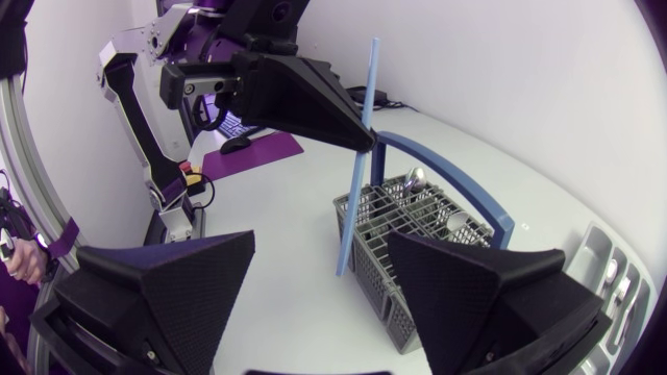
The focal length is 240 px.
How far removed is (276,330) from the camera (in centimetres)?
28.3

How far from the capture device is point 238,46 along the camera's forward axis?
0.14 metres

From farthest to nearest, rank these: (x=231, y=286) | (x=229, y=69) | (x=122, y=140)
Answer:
1. (x=122, y=140)
2. (x=229, y=69)
3. (x=231, y=286)

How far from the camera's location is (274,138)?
0.90 m

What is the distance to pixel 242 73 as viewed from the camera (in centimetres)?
12.4

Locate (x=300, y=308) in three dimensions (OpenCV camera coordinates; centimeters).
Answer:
(-3.5, 19.9, 31.3)

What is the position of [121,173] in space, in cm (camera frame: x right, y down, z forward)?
(-167.2, -1.8, 142.8)

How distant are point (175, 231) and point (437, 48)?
995 mm

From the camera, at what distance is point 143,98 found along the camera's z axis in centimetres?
203.9

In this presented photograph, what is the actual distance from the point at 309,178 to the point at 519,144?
0.66m

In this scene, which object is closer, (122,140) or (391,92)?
(391,92)

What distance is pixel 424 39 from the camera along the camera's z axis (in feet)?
2.48

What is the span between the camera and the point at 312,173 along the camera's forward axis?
64.0cm

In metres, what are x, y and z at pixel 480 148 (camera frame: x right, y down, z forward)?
(0.506, -0.088, 0.642)

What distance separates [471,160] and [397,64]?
0.62 m

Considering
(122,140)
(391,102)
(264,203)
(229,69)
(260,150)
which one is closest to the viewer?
(229,69)

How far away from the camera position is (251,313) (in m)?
0.31

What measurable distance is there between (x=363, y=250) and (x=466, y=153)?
0.56 metres

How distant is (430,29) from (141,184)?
2.36 metres

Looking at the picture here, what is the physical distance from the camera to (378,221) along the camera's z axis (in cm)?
28.6

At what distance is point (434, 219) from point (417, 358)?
0.19 metres

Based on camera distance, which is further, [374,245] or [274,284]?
[274,284]

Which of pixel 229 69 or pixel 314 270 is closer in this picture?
pixel 229 69
